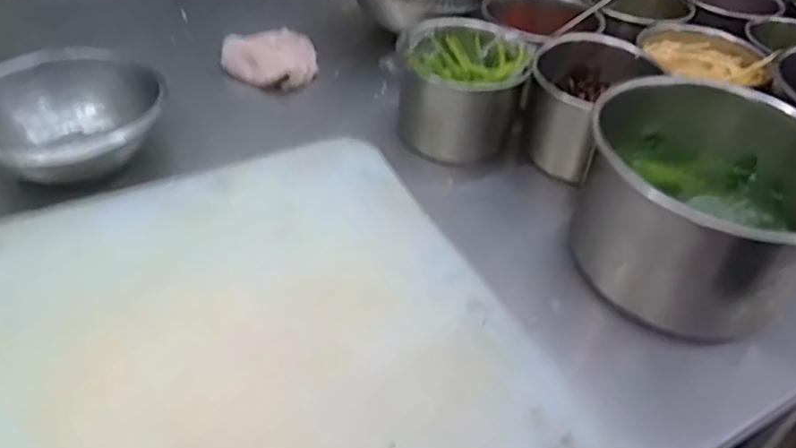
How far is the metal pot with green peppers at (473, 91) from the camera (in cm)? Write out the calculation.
Opposite edges: (465, 18), (465, 166)
True size ≈ 13.7 cm
Apparent size = 166 − 18 = 148 px
Focal length ≈ 620 px
Distance from the camera = focal length × true size ÷ apparent size = 620 × 13.7 ÷ 148 = 57.4 cm
